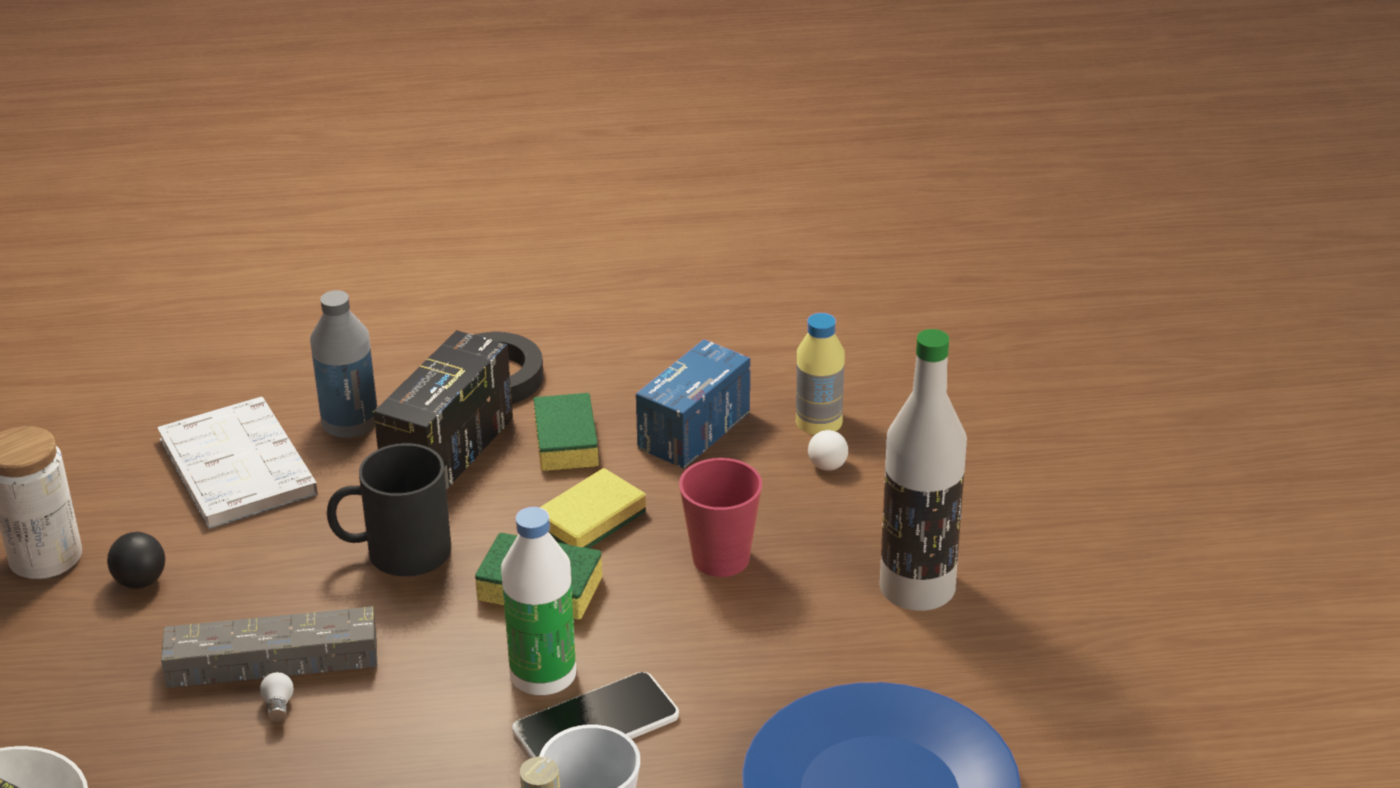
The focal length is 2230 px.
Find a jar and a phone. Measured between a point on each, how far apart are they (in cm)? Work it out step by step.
Jar: pixel (36, 505), depth: about 219.7 cm
Phone: pixel (602, 706), depth: about 208.8 cm
Difference in the image plane: about 59.1 cm
Depth difference = 219.7 - 208.8 = 10.9 cm
Straight-line distance = sqrt(difference in the image plane^2 + depth difference^2) = sqrt(59.1^2 + 10.9^2) = 60.1 cm
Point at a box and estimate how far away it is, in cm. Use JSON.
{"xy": [451, 402], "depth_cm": 232.7}
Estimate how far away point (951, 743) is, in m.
2.04
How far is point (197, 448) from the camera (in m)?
2.40
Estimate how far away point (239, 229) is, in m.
2.80
